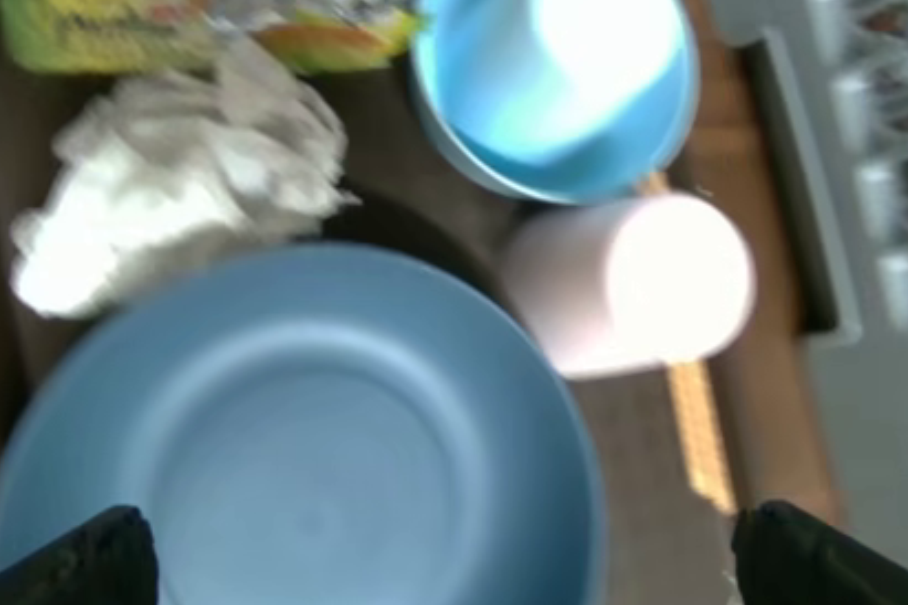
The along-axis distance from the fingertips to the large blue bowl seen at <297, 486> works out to 5.8 inches.
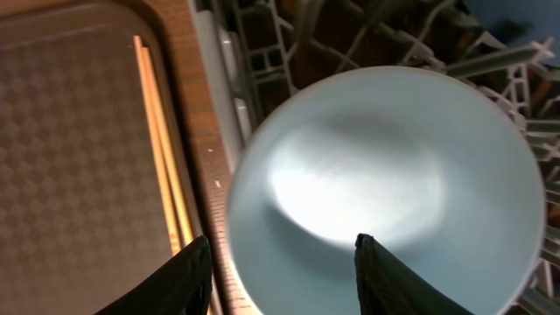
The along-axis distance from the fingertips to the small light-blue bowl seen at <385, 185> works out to 2.1 inches.
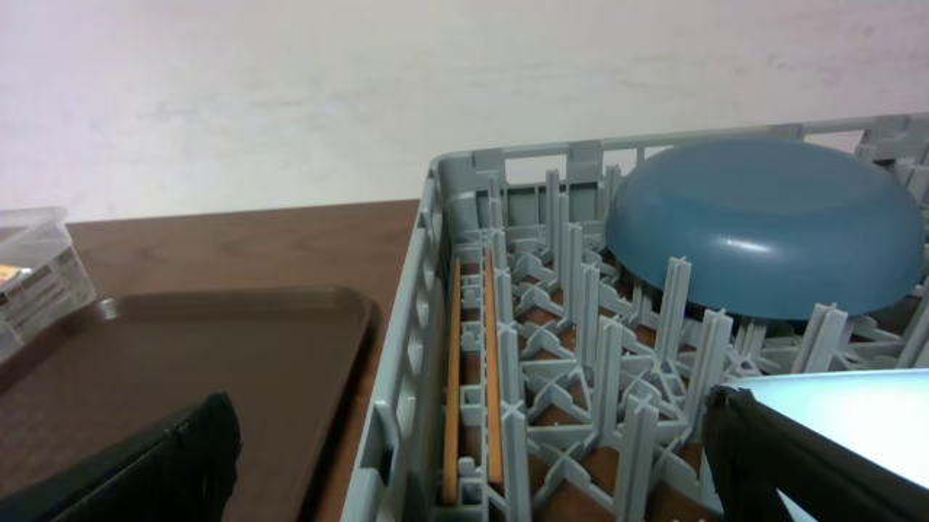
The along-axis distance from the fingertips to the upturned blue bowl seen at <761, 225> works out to 7.7 inches.
